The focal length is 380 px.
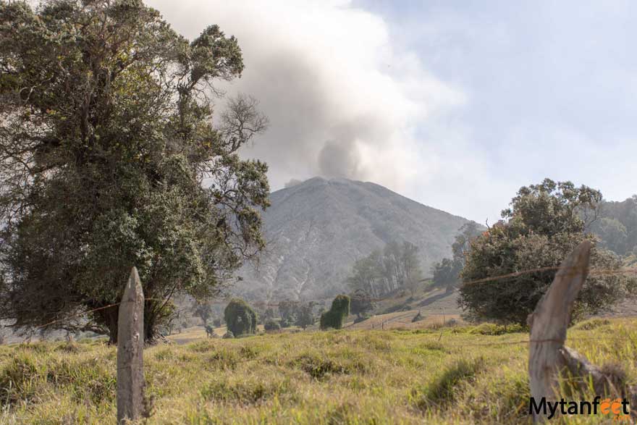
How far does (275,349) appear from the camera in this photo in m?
13.7

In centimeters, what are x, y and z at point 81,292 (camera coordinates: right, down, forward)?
(-1201, 407, 1939)

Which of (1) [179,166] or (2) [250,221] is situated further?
(2) [250,221]

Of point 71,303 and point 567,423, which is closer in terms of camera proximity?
point 567,423

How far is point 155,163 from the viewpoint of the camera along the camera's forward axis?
20562 millimetres

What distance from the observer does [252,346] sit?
1407 centimetres

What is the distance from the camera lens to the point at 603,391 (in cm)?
436

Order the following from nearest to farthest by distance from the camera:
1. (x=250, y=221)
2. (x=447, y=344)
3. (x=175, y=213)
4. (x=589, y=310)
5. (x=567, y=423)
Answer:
(x=567, y=423) → (x=447, y=344) → (x=175, y=213) → (x=250, y=221) → (x=589, y=310)

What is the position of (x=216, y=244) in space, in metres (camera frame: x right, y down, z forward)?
(-6.29, 1.96, 23.52)

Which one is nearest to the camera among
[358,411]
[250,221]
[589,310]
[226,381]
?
[358,411]

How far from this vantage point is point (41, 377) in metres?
9.02

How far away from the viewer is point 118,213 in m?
17.4

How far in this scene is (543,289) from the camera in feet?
85.5

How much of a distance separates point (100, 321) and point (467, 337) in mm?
21983

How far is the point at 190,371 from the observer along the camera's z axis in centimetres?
1066

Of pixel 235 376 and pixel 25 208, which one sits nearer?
pixel 235 376

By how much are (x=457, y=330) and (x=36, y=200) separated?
96.8 feet

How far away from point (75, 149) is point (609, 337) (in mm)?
21986

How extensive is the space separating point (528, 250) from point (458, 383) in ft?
82.1

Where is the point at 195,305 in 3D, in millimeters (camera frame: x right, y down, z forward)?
(-8701, 6622, 27141)

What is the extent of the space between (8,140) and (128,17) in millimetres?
8322

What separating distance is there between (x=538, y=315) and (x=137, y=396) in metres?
6.33

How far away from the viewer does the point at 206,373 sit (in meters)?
10.3
